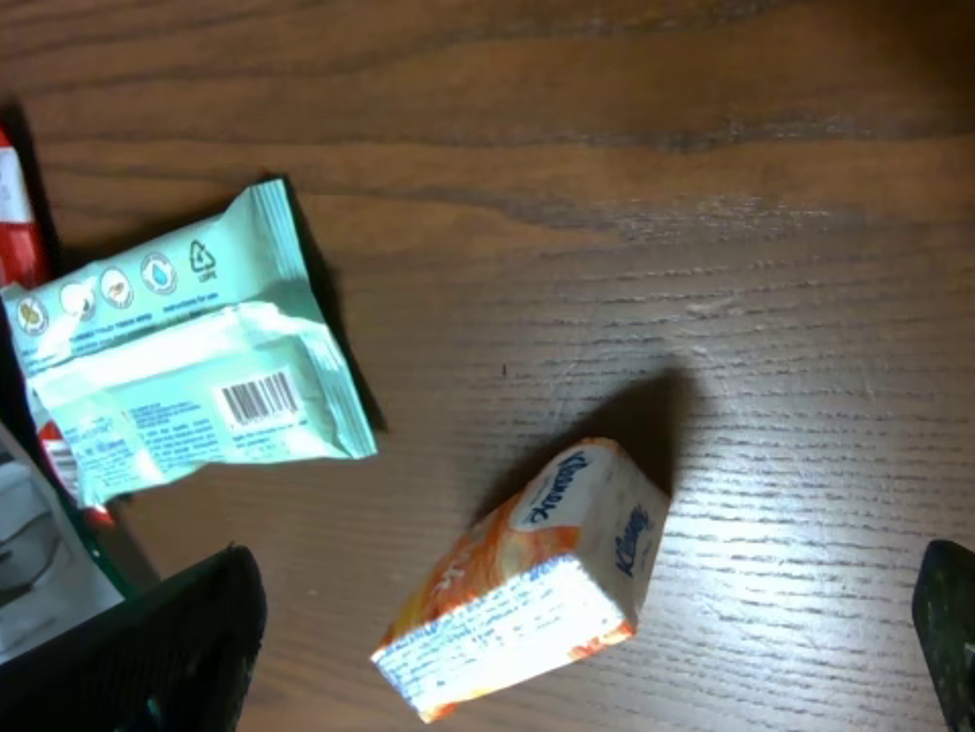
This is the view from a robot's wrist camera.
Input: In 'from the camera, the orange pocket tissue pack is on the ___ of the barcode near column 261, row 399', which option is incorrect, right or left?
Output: left
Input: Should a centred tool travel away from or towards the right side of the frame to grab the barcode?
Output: away from
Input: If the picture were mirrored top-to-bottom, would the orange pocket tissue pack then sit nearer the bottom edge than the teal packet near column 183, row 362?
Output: no
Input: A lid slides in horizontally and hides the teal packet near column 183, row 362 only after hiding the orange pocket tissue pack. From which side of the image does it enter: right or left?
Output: right
